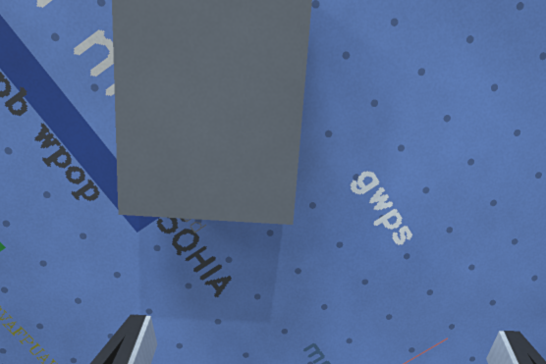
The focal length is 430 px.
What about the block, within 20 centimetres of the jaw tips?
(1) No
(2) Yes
(2) Yes

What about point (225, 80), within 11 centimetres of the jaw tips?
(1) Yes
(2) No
(1) Yes

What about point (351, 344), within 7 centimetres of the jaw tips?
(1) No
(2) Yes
(2) Yes

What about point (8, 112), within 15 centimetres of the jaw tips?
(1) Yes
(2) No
(1) Yes

